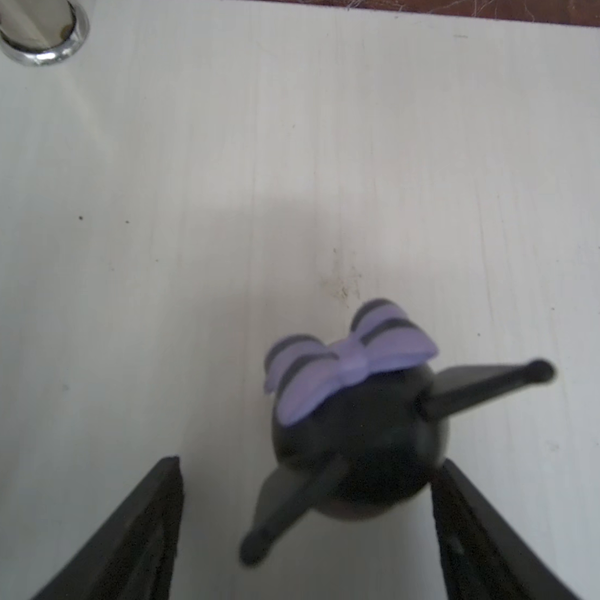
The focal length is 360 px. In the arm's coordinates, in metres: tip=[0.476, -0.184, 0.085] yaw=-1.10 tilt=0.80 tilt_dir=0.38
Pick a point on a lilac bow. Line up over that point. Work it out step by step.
Lilac bow: at (351, 361)
Where the gripper would land: (310, 479)
Gap right in the image ~ 0.003 m
Gap up in the image ~ 0.023 m
Image right, in the arm's axes = (cos(yaw), sin(yaw)) = (cos(-1.10), sin(-1.10)) = (0.454, -0.891)
Image up, in the arm's axes = (-sin(yaw), cos(yaw)) = (0.891, 0.454)
Move = gap right * image right + gap up * image up = 0.003 * (0.454, -0.891) + 0.023 * (0.891, 0.454) = (0.022, 0.008) m
Target = tip + move = (0.476, -0.184) + (0.022, 0.008) = (0.498, -0.176) m
Distance to move = sqrt(0.022**2 + 0.008**2) = 0.023 m
Lined up already (within 0.02 m)? 0.023 >= 0.02, so no
